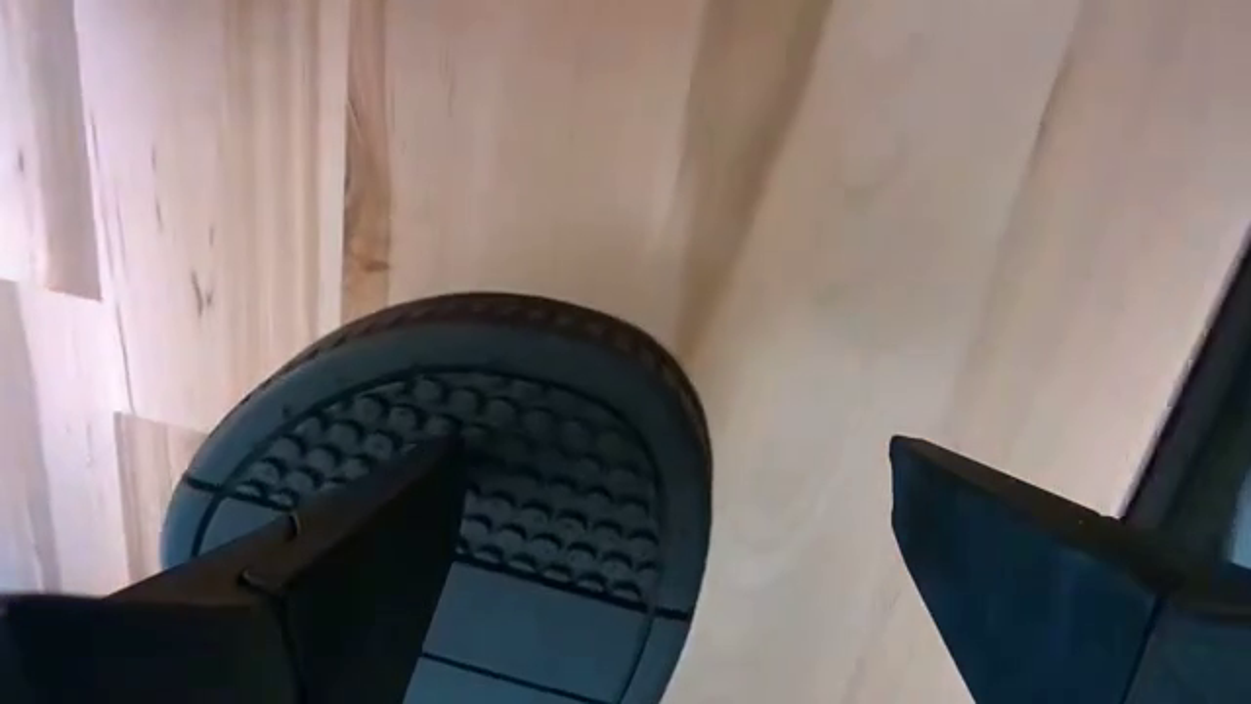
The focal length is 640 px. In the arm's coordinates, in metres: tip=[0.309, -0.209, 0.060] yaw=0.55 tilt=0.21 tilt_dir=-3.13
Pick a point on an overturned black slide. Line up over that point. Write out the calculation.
Overturned black slide: at (489, 450)
Spot straight below the gripper: (688, 467)
Gap right in the picture ≈ -0.033 m
Gap up in the picture ≈ 0.004 m
Picture right, in the arm's axes = (cos(yaw), sin(yaw)) = (cos(0.55), sin(0.55)) = (0.853, 0.523)
Picture up, in the arm's axes = (-sin(yaw), cos(yaw)) = (-0.523, 0.853)
Move = gap right · picture right + gap up · picture up = -0.033 · (0.853, 0.523) + 0.004 · (-0.523, 0.853) = (-0.030, -0.014) m
Goal = tip + move = (0.309, -0.209) + (-0.030, -0.014) = (0.279, -0.223) m
Length of the move = √((-0.030)² + (-0.014)²) = 0.033 m
Lined up before the move (within 0.02 m)? 0.033 ≥ 0.02, so no
